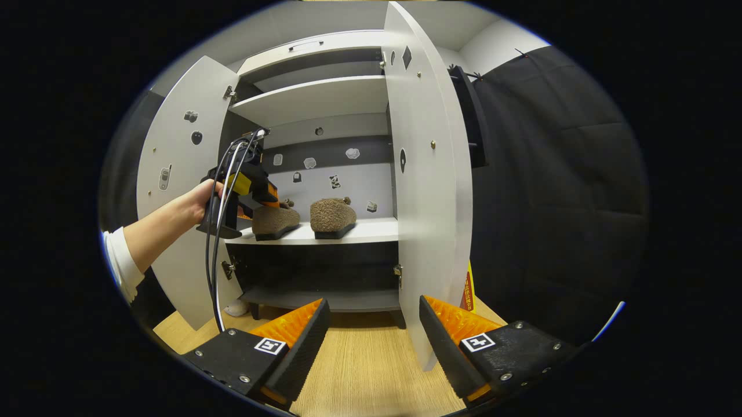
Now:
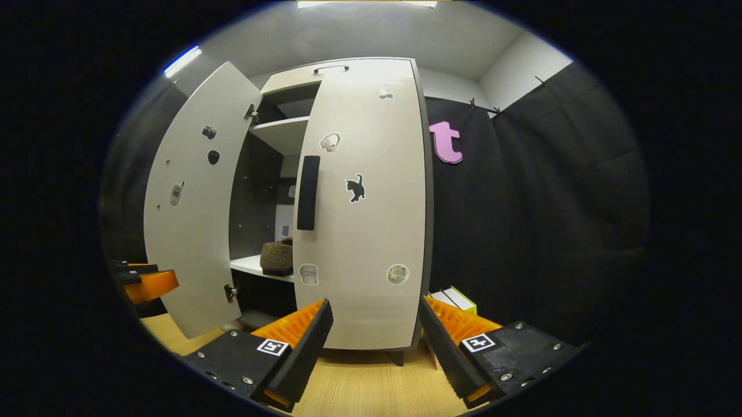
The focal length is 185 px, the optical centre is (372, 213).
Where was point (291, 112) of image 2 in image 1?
[268, 86]
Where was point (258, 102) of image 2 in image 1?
[235, 83]
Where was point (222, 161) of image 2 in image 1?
[205, 141]
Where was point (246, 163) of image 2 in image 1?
[227, 140]
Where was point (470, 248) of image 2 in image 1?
hidden
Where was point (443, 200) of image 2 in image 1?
hidden
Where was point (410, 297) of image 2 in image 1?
hidden
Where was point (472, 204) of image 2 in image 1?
hidden
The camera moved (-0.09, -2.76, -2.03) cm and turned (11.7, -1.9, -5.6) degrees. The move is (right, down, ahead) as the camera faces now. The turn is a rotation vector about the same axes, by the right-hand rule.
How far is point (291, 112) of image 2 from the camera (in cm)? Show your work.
Match in image 1: (268, 86)
Lens distortion: too large to triangulate
Depth by eye ≈ 63.1 cm
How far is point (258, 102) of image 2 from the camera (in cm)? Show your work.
Match in image 1: (235, 83)
Lens distortion: too large to triangulate
Depth by eye ≈ 44.7 cm
